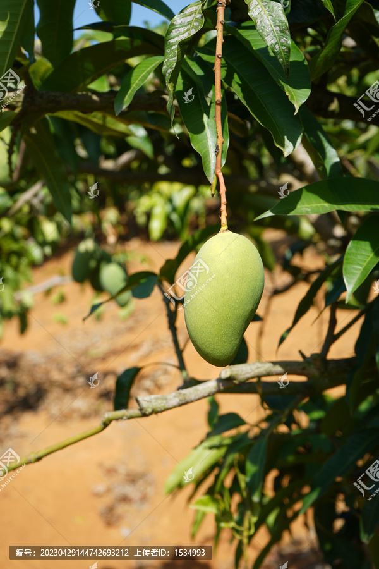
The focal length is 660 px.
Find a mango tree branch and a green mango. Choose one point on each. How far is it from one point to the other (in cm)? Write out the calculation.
Mango tree branch: at (220, 387), depth ≈ 64.2 cm
Green mango: at (223, 295), depth ≈ 51.1 cm
Difference across the image ≈ 9.2 cm
Depth difference = 64.2 − 51.1 = 13.1 cm
Distance = √(difference across the image² + depth difference²) = √(9.2² + 13.1²) = 16.0 cm
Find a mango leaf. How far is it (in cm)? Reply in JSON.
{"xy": [201, 112], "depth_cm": 59.3}
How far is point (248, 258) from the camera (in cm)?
52.7
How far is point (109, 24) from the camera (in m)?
0.69
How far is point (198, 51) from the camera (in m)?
0.62
